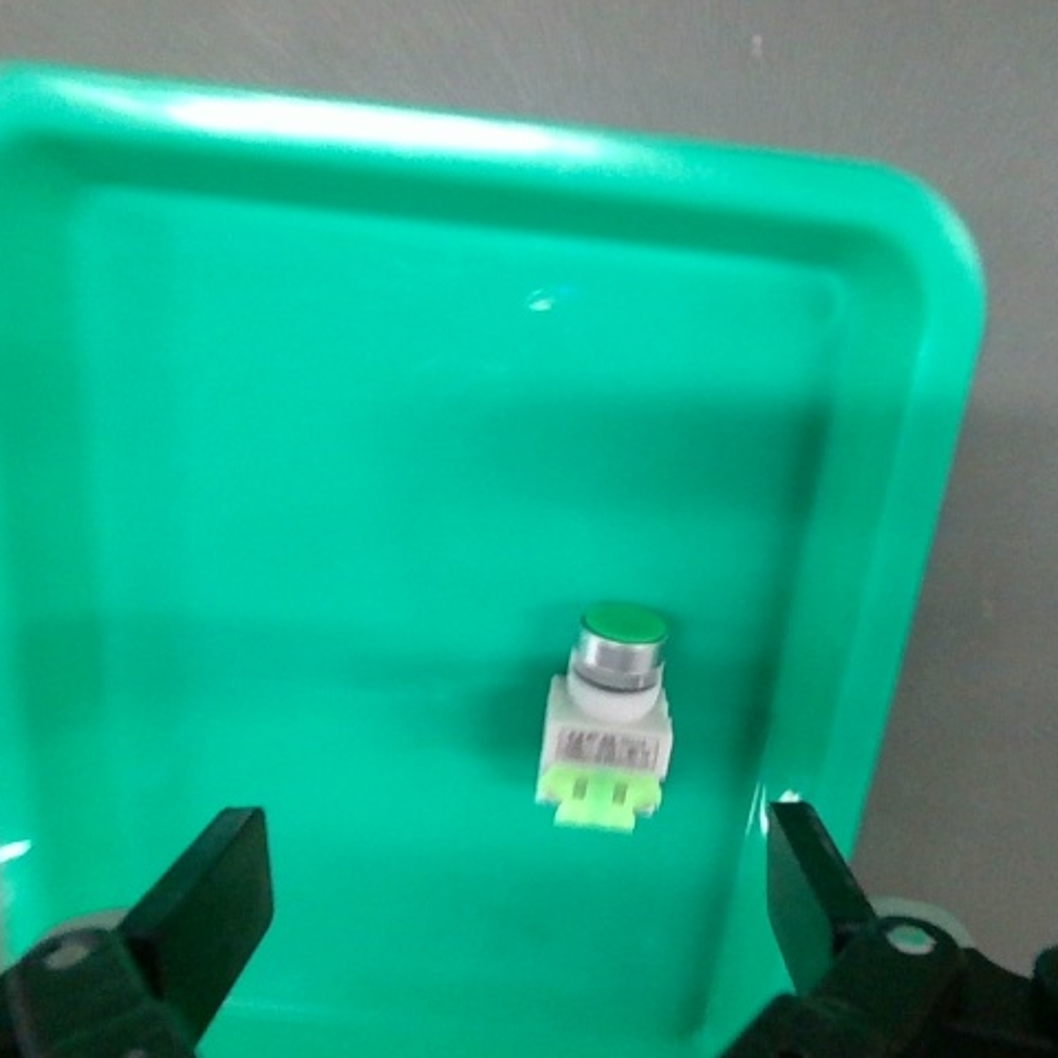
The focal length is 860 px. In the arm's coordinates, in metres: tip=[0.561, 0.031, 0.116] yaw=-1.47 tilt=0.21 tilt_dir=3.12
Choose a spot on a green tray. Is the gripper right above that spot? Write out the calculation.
Green tray: at (320, 395)
Spot straight below the gripper: (550, 635)
Error right in the picture ≈ -0.064 m
Error up in the picture ≈ 0.076 m
Picture right, in the arm's axes = (cos(yaw), sin(yaw)) = (cos(-1.47), sin(-1.47)) = (0.101, -0.995)
Picture up, in the arm's axes = (-sin(yaw), cos(yaw)) = (0.995, 0.101)
Move = error right × picture right + error up × picture up = -0.064 × (0.101, -0.995) + 0.076 × (0.995, 0.101) = (0.069, 0.071) m
Goal = tip + move = (0.561, 0.031) + (0.069, 0.071) = (0.630, 0.102) m
Distance to move = √(0.069² + 0.071²) = 0.099 m
Lined up (within 0.02 m)? 0.099 ≥ 0.02, so no
